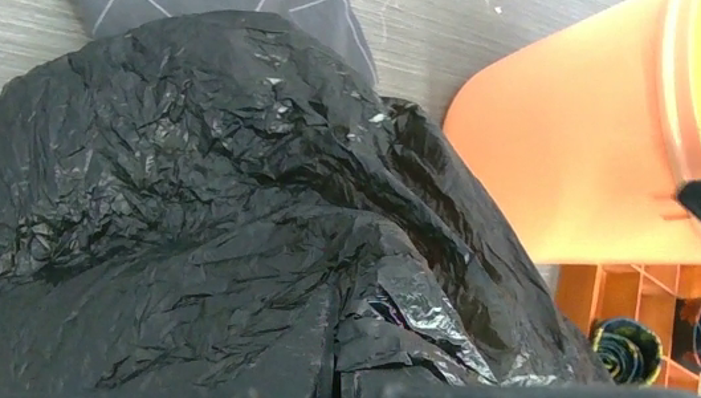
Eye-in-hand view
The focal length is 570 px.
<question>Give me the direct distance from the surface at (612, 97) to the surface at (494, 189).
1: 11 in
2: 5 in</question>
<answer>2</answer>
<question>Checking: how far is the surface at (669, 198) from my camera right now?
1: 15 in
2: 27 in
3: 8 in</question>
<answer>1</answer>
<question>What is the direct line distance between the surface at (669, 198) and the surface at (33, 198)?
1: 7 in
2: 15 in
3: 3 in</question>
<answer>2</answer>
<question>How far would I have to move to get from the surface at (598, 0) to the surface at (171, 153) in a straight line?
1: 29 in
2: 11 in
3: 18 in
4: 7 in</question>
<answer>1</answer>
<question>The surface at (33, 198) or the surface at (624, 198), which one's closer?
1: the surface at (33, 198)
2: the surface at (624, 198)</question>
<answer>1</answer>
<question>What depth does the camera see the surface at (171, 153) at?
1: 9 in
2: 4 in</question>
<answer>1</answer>
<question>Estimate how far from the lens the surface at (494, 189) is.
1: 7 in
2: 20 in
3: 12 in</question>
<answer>2</answer>
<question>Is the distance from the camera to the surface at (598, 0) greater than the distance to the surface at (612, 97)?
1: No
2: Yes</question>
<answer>2</answer>
